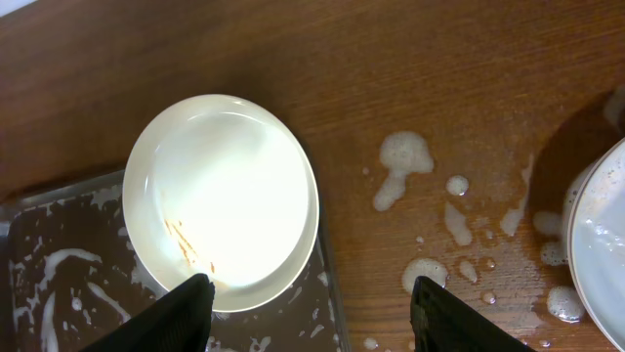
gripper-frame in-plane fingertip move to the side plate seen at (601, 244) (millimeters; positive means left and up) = [-197, -60]
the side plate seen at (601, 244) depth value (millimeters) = 213
